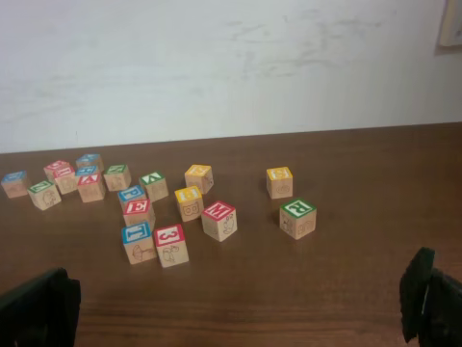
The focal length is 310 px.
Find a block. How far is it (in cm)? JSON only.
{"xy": [298, 211], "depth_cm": 35.0}
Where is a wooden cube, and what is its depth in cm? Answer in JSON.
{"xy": [219, 223], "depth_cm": 35.1}
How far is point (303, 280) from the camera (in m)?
0.305
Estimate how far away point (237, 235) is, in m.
0.370
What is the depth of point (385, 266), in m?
0.309
